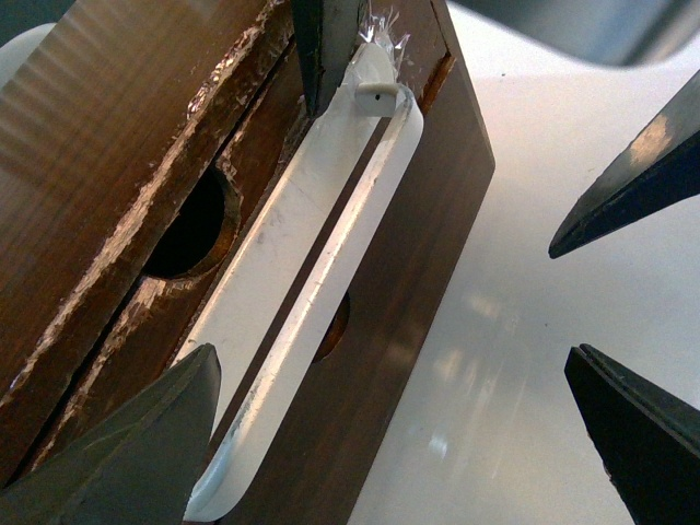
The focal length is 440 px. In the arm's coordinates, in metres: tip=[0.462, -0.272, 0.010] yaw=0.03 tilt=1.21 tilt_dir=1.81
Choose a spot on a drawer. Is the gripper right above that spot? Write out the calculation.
Drawer: at (266, 159)
Spot straight below the gripper: (526, 487)
Offset right in the image ≈ -0.036 m
Offset up in the image ≈ 0.078 m
Image right, in the arm's axes = (cos(yaw), sin(yaw)) = (cos(0.03), sin(0.03)) = (1.000, 0.030)
Image up, in the arm's axes = (-sin(yaw), cos(yaw)) = (-0.030, 1.000)
Move = offset right · image right + offset up · image up = -0.036 · (1.000, 0.030) + 0.078 · (-0.030, 1.000) = (-0.038, 0.077) m
New position = tip + move = (0.462, -0.272) + (-0.038, 0.077) = (0.424, -0.195) m
Length of the move = √((-0.038)² + 0.077²) = 0.086 m
Lined up (within 0.02 m)? 0.086 ≥ 0.02, so no
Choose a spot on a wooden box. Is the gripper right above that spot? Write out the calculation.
Wooden box: at (97, 132)
Spot straight below the gripper: (526, 487)
Offset right in the image ≈ -0.076 m
Offset up in the image ≈ 0.074 m
Image right, in the arm's axes = (cos(yaw), sin(yaw)) = (cos(0.03), sin(0.03)) = (1.000, 0.030)
Image up, in the arm's axes = (-sin(yaw), cos(yaw)) = (-0.030, 1.000)
Move = offset right · image right + offset up · image up = -0.076 · (1.000, 0.030) + 0.074 · (-0.030, 1.000) = (-0.078, 0.072) m
New position = tip + move = (0.462, -0.272) + (-0.078, 0.072) = (0.384, -0.200) m
Length of the move = √((-0.078)² + 0.072²) = 0.106 m
Lined up (within 0.02 m)? 0.106 ≥ 0.02, so no
